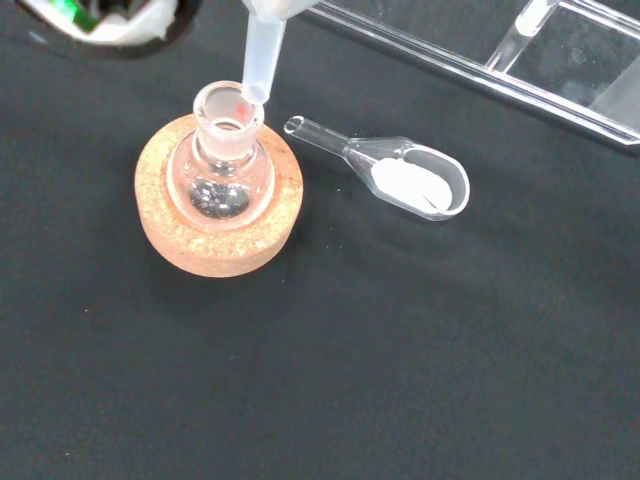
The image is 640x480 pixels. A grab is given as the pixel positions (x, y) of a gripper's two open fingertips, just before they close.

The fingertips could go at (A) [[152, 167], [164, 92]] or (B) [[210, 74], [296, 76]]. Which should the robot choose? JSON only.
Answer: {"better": "B", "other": "finger_hits_object"}

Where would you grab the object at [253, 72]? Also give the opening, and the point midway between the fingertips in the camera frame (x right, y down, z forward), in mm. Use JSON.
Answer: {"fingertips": [[243, 67], [272, 113]], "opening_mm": 21, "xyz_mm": [-23, -54, 218]}

